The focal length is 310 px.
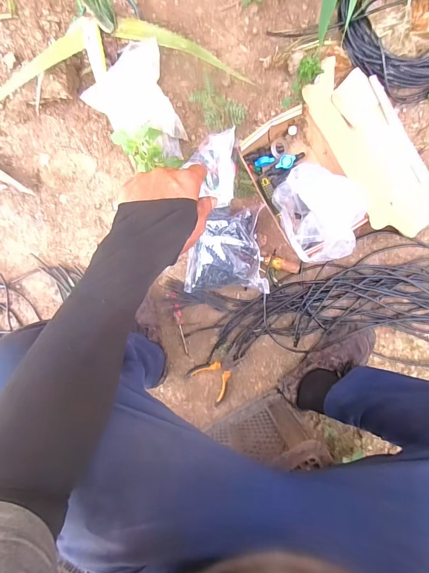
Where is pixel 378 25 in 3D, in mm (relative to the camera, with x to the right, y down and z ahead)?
(392, -624, 742)

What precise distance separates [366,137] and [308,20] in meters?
0.33

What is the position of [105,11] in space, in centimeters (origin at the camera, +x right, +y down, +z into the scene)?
(-21.1, -53.1, 59.8)

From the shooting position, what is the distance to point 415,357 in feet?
2.53

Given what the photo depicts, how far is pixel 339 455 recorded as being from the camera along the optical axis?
30.07 inches

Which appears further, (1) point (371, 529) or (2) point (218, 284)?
(2) point (218, 284)

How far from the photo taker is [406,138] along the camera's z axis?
73.2cm

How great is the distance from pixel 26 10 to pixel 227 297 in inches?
32.76

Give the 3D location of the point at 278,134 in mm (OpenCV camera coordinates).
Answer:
(150, -354, 721)

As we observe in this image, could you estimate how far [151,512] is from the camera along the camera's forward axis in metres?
0.31

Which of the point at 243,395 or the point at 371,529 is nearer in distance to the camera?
the point at 371,529

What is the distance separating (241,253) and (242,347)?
23.7 centimetres

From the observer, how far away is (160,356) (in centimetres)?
65.4

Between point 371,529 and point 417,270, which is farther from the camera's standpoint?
point 417,270

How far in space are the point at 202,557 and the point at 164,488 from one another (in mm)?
80

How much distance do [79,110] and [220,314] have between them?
609 mm

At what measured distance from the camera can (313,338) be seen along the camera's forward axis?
2.489 ft

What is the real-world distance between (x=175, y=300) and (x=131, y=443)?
0.45m

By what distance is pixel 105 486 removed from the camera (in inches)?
11.74

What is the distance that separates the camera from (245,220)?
71.7 centimetres

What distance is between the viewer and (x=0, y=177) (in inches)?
29.18
